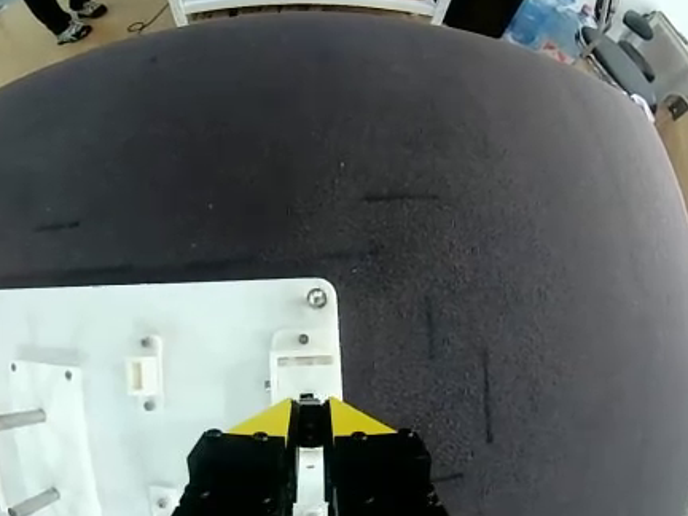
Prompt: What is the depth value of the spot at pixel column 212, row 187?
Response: About 18 cm.

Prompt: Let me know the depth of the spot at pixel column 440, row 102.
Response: About 21 cm.

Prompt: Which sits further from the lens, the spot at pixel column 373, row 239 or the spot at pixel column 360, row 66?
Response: The spot at pixel column 360, row 66.

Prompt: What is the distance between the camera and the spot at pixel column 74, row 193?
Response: About 16 cm.

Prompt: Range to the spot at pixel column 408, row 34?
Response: About 23 cm.

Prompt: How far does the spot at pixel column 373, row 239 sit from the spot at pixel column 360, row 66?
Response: About 13 cm.

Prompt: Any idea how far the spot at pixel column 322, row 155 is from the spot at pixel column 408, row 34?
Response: About 15 cm.

